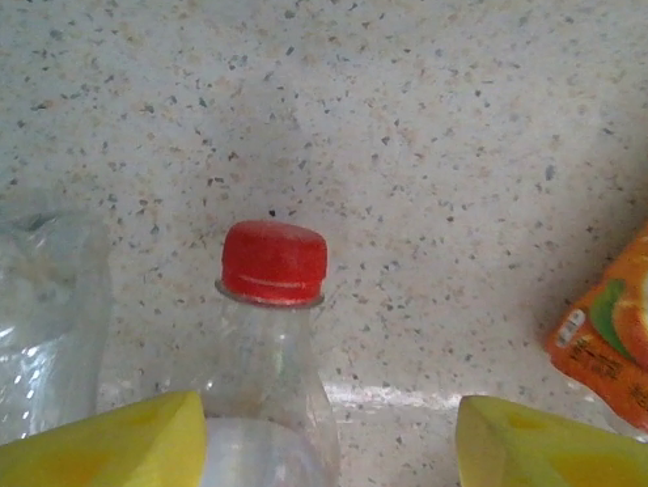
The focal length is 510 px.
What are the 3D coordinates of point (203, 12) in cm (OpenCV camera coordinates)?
(-3.8, -7.3, 15.9)

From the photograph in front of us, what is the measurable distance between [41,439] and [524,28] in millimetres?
182

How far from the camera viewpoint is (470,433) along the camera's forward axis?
0.280ft

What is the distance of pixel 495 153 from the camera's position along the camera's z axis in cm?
18.4

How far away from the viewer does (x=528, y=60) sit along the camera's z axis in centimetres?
17.7

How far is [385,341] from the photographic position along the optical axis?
0.643 ft

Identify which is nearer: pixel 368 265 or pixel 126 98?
pixel 126 98

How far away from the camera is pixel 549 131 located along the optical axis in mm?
185

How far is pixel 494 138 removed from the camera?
0.599ft

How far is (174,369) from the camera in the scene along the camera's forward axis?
7.37 inches

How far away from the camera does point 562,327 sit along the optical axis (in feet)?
0.606

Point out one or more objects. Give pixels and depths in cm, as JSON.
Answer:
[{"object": "red-capped bottle", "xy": [263, 392], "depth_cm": 19.4}]

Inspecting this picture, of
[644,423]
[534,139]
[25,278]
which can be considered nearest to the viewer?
[25,278]

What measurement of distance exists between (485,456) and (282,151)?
121 millimetres

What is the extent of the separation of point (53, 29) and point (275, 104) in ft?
0.236

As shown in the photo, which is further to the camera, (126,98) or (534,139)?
(534,139)

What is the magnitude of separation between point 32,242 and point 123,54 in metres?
0.067

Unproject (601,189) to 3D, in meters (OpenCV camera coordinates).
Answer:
(0.106, -0.021, 0.193)
